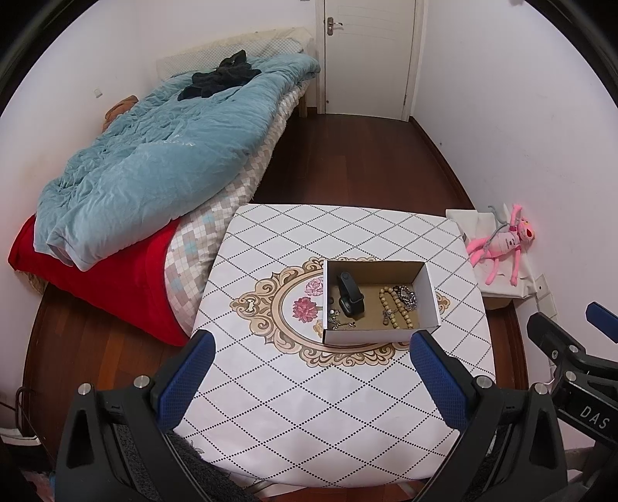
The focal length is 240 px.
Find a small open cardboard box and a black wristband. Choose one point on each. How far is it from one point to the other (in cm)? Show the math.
Small open cardboard box: at (428, 285), depth ~ 35.0 cm
Black wristband: at (349, 295), depth ~ 36.0 cm
Gap in the image plane ~ 13.1 cm
Depth gap = 36.0 - 35.0 = 1.0 cm
Total distance = sqrt(gap in the image plane**2 + depth gap**2) = sqrt(13.1**2 + 1.0**2) = 13.1 cm
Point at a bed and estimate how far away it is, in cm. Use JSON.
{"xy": [154, 173], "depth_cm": 40.2}
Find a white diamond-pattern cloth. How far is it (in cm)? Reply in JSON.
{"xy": [293, 405], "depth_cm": 30.5}
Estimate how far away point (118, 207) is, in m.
0.34
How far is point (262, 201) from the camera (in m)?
1.22
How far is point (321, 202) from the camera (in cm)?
120.9
